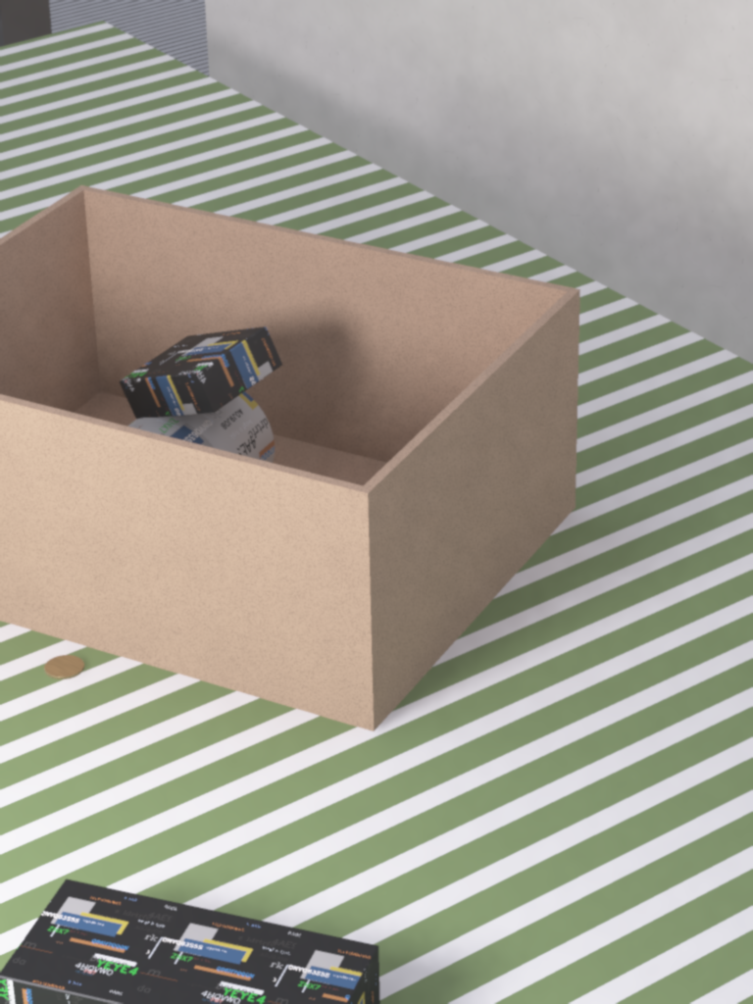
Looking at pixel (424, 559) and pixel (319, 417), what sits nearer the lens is pixel (424, 559).
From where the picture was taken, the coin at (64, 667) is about 1.66 metres away.
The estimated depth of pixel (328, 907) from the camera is 1.45 metres.
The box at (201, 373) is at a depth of 1.70 metres.
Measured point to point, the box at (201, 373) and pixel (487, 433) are 0.20 metres apart.
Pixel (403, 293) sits 1.80 metres from the camera.
